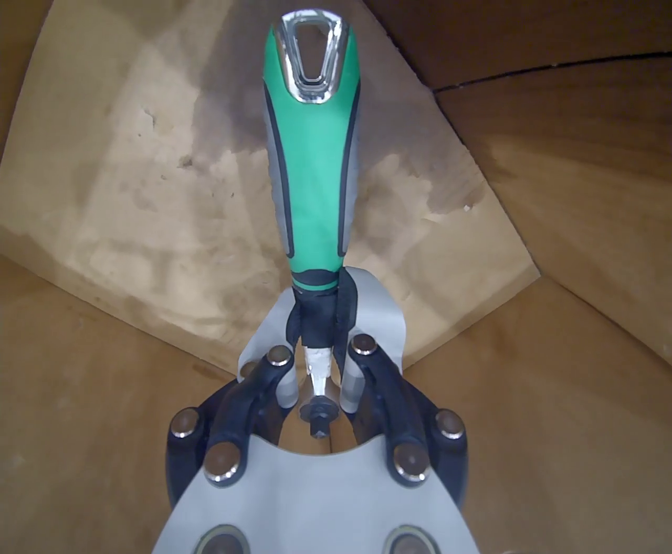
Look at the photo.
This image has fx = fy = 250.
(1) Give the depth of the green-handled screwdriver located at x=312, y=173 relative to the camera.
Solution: Somewhere near 7.8cm.
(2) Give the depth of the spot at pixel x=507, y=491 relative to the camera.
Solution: Somewhere near 12.6cm.
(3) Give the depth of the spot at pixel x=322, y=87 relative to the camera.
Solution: Somewhere near 6.8cm.
